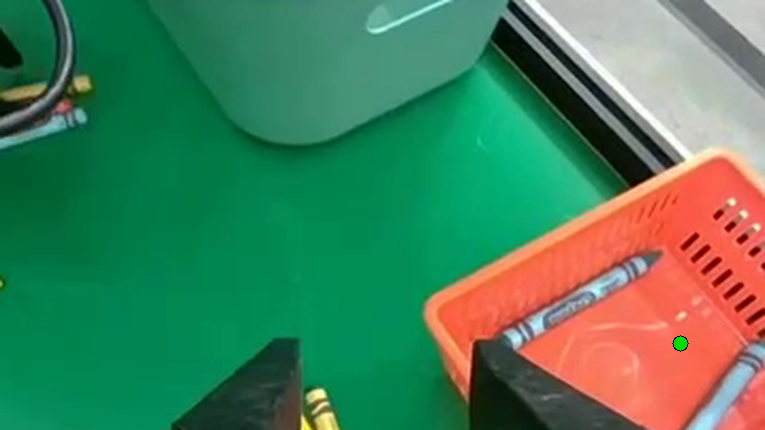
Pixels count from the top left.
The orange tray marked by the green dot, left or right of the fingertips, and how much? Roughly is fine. Right 14 cm
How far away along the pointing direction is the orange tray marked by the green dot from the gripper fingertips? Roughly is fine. 17 cm
